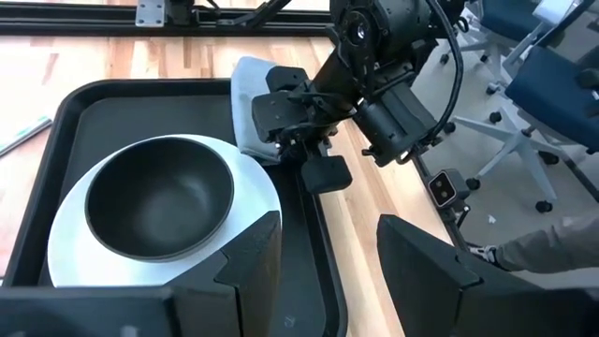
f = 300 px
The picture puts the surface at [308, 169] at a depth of 361 mm.
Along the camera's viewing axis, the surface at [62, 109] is 434 mm out.
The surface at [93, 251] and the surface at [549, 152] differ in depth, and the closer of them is the surface at [93, 251].
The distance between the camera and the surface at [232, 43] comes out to 613 mm.
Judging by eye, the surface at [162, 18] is 575 mm from the camera.
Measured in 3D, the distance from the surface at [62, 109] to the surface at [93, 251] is 225 mm.
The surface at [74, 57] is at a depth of 522 mm.
